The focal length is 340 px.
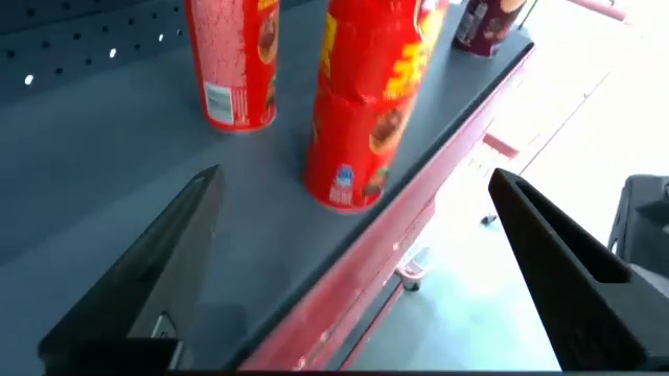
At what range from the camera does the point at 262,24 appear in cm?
24.5

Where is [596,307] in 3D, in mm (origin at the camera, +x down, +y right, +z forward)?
(26, 59, 77)

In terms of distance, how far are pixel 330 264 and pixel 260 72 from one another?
0.526 feet

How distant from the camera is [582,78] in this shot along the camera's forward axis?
951mm

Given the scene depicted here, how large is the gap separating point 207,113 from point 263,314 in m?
0.186

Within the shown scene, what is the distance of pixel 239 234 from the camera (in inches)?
9.63

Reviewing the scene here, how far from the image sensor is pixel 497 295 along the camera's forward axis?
4.487ft

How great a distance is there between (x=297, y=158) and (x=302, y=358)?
159mm

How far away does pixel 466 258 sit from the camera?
1.430m

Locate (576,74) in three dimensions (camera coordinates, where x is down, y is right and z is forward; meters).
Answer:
(-0.333, 0.677, 0.952)

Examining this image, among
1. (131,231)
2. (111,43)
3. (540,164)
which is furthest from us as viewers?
(540,164)

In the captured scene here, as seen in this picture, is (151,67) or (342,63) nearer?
(342,63)

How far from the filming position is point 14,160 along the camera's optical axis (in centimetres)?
26.3

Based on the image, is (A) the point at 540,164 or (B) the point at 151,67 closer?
(B) the point at 151,67

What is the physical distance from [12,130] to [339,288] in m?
0.302

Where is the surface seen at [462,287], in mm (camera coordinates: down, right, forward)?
(374, 502, 1347)

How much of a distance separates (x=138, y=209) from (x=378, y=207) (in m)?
0.182

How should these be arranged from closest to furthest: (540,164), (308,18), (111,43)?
(111,43), (308,18), (540,164)

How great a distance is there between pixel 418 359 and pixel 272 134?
42.82 inches

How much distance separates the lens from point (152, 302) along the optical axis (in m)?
0.074

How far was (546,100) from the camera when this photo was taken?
3.362 ft

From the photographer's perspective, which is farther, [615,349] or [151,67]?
[151,67]

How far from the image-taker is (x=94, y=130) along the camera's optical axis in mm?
291
